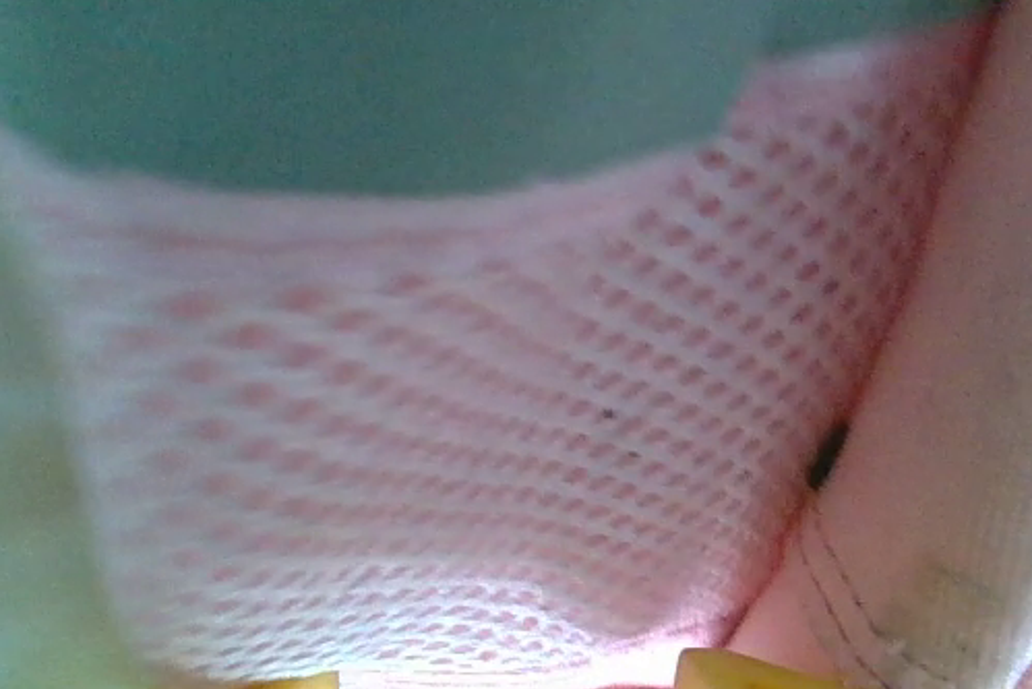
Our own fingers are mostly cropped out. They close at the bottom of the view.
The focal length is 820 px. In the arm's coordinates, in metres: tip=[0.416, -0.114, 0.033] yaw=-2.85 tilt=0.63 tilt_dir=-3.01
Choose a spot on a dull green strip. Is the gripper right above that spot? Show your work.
Dull green strip: at (195, 42)
Where the gripper would land: (487, 674)
Gap right in the image ≈ -0.021 m
Gap up in the image ≈ 0.070 m
Image right, in the arm's axes = (cos(yaw), sin(yaw)) = (cos(-2.85), sin(-2.85)) = (-0.958, -0.287)
Image up, in the arm's axes = (-sin(yaw), cos(yaw)) = (0.287, -0.958)
Move = gap right × image right + gap up × image up = -0.021 × (-0.958, -0.287) + 0.070 × (0.287, -0.958) = (0.040, -0.061) m
Target = tip + move = (0.416, -0.114) + (0.040, -0.061) = (0.456, -0.175) m
Distance to move = √(0.040² + (-0.061)²) = 0.073 m
Lined up (within 0.02 m)? 0.073 ≥ 0.02, so no
